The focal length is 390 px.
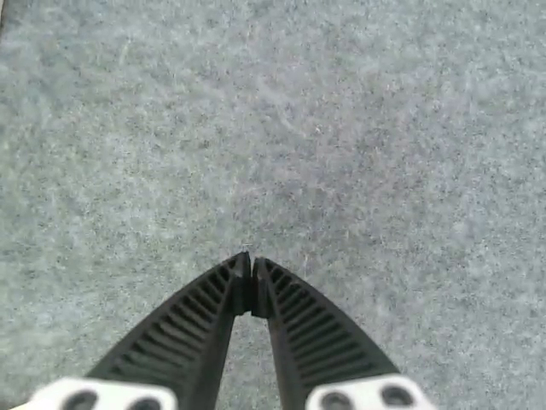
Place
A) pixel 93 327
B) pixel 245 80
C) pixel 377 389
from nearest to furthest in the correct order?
1. pixel 377 389
2. pixel 93 327
3. pixel 245 80

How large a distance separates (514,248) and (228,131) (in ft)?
0.563

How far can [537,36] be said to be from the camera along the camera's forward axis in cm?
24.1

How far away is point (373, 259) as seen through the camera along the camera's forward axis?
205mm

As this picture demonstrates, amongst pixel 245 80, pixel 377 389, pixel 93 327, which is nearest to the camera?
pixel 377 389

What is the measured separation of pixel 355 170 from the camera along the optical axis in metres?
0.212

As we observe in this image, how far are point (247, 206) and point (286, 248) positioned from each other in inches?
1.17

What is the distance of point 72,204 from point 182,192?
5.3cm

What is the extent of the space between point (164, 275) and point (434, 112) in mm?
174

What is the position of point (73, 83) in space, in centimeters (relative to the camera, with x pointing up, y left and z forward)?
(5.9, 9.9, 19.8)

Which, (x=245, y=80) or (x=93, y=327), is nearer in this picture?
(x=93, y=327)

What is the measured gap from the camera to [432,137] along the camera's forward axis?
0.726ft

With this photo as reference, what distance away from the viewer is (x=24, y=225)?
0.185m

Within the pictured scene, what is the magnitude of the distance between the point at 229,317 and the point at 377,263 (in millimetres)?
116

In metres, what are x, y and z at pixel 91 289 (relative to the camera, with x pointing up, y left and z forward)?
(-0.042, 0.084, 0.185)

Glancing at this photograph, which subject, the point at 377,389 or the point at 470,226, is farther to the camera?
the point at 470,226

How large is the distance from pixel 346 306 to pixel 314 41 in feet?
0.481

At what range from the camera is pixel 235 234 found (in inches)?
7.77

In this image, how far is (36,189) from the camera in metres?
0.189

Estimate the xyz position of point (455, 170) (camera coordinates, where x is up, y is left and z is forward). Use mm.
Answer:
(17, -106, 220)

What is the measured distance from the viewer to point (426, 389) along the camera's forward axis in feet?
0.654

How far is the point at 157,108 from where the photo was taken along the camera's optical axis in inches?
7.98

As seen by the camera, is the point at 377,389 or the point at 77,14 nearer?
the point at 377,389
